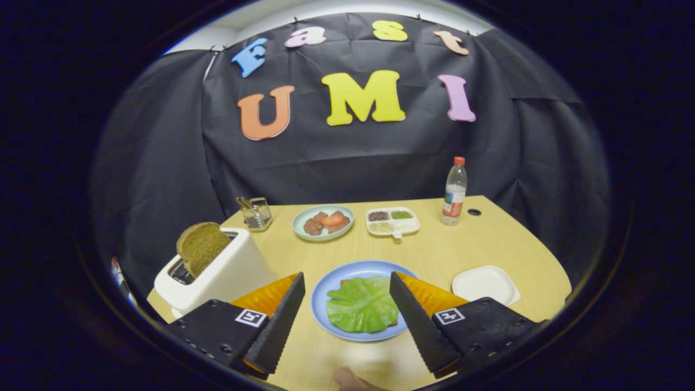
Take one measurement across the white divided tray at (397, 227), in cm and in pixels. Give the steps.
Physical span ~ 16.6 cm
Edges: (366, 222), (419, 222)
Apparent span = 419 - 366 = 53 px
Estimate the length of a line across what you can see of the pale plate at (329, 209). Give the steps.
Physical span ~ 20.2 cm
Edges: (293, 228), (354, 218)
Apparent span = sqrt((354 - 293)**2 + (228 - 218)**2) = 62 px
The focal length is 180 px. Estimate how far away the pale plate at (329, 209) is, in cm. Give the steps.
Depth = focal length * physical span / apparent span = 180 * 20.2 / 62 = 58.6 cm
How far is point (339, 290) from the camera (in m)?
0.285
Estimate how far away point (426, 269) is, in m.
0.334
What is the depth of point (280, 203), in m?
0.843
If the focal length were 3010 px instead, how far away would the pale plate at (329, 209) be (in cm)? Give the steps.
Depth = focal length * physical span / apparent span = 3010 * 20.2 / 62 = 980.7 cm
